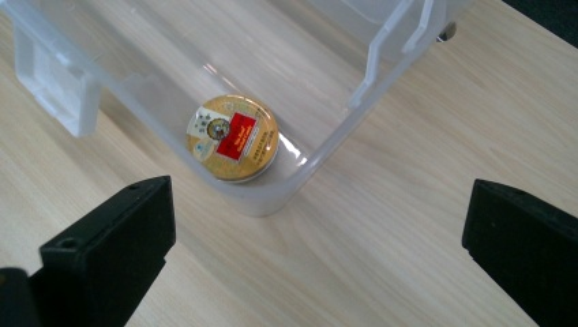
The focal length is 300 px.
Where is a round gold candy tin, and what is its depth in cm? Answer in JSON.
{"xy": [233, 128], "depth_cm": 23.5}
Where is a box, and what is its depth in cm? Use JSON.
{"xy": [311, 56], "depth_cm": 28.4}
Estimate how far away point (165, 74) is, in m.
0.267
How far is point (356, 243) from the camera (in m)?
0.234
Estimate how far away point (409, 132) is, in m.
0.268
